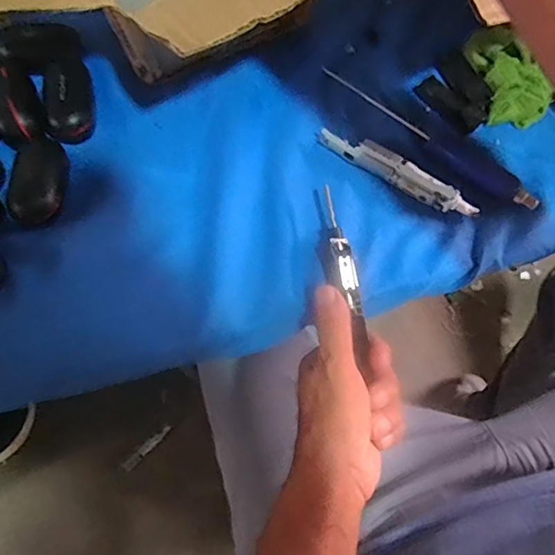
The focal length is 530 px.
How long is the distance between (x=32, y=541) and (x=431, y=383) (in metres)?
0.747

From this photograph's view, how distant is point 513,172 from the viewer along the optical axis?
403 millimetres

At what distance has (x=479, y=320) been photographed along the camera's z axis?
1.025 metres

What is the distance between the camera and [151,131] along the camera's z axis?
1.367ft

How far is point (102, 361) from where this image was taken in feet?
1.216

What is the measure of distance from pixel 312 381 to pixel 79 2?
0.274 m

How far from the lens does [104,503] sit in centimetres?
90.3

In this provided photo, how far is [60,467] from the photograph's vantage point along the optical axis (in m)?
0.918

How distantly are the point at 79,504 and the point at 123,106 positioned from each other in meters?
0.748

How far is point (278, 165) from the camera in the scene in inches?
15.99

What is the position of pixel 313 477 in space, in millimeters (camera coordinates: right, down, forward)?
(21, 113, 300)

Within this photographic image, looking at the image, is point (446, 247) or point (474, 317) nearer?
point (446, 247)

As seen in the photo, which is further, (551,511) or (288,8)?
(551,511)

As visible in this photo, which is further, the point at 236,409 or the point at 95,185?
the point at 236,409

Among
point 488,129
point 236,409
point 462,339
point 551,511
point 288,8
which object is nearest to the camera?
point 288,8

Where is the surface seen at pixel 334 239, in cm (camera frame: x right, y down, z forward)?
(4.0, -2.7, 36.9)

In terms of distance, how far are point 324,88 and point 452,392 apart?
68.0 centimetres

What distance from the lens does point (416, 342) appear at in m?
1.002

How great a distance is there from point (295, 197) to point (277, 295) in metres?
0.078

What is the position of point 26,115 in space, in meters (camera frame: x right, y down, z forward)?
(-0.186, -0.120, 0.392)

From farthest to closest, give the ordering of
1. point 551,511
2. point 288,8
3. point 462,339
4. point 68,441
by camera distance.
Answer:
point 462,339 > point 68,441 > point 551,511 > point 288,8

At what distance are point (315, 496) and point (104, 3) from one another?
12.78 inches

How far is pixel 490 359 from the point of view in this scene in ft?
3.306
